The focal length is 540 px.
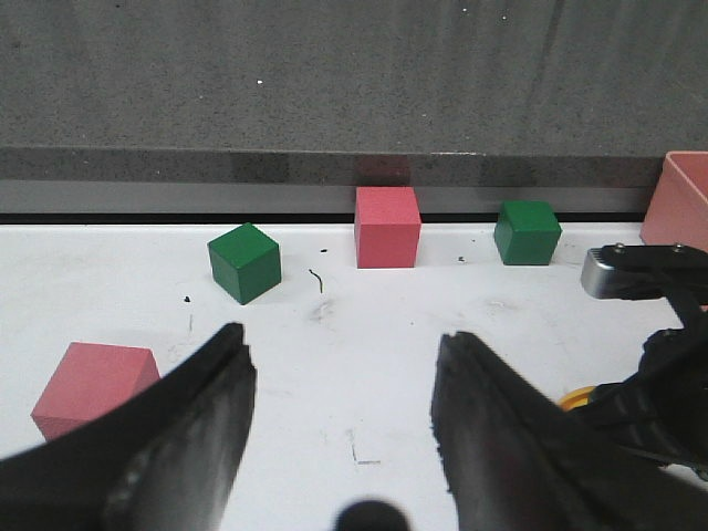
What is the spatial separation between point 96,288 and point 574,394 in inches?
16.78

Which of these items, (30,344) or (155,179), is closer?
(30,344)

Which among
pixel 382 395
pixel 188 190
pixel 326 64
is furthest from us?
pixel 326 64

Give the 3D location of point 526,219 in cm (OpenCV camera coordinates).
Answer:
(17.2, -2.1, 54.6)

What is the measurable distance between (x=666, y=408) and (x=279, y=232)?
1.318 feet

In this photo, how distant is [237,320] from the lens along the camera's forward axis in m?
0.493

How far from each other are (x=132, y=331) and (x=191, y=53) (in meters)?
0.382

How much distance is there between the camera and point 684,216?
1.722 ft

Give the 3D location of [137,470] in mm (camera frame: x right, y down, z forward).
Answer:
(-25, 27, 64)

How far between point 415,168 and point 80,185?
34.2 centimetres

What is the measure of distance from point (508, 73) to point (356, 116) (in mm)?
234

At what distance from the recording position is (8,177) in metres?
0.542

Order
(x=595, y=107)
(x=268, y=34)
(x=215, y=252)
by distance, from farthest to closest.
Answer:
1. (x=268, y=34)
2. (x=595, y=107)
3. (x=215, y=252)

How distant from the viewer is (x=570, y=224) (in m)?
0.621

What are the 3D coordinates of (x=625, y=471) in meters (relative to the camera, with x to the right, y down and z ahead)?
(0.033, 0.028, 0.066)

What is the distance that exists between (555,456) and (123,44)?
0.758 m

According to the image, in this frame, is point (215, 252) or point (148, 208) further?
point (148, 208)

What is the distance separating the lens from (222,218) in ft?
1.958

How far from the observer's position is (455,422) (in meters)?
0.102

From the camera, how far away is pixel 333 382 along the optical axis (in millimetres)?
449

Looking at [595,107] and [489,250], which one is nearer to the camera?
[489,250]

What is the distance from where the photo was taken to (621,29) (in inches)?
33.13

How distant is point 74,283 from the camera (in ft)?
1.698
